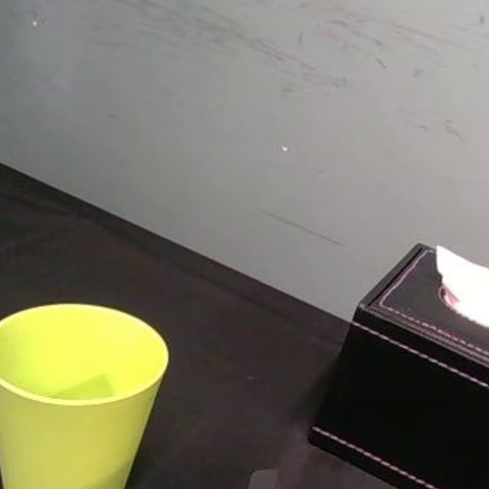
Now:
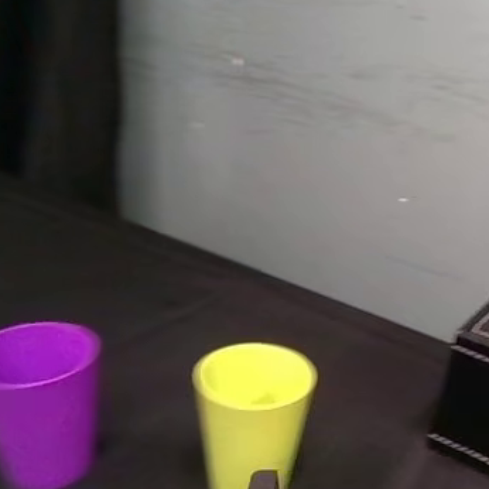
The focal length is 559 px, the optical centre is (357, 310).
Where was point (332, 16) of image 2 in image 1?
out of view
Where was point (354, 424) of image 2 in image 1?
[217, 412]
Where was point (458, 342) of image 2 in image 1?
[357, 317]
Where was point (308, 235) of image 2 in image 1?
[169, 177]
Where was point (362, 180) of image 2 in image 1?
[238, 119]
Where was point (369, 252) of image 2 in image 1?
[240, 204]
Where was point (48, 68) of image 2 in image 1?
out of view
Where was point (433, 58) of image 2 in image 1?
out of view
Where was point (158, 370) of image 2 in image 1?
out of view
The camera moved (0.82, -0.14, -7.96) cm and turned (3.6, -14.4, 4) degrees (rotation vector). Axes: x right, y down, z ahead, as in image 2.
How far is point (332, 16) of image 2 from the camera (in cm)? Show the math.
Match in image 1: out of view, so can't triangulate
Depth ≈ 75.3 cm
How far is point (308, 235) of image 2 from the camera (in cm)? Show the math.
Match in image 1: (169, 177)
Lens distortion: small
Without the rotation = (169, 177) rotated by (-3.6, 14.4, -4) degrees = (310, 227)
Shift in y = 227 - 235 = -8 px, too small to triangulate
Depth ≈ 89.2 cm
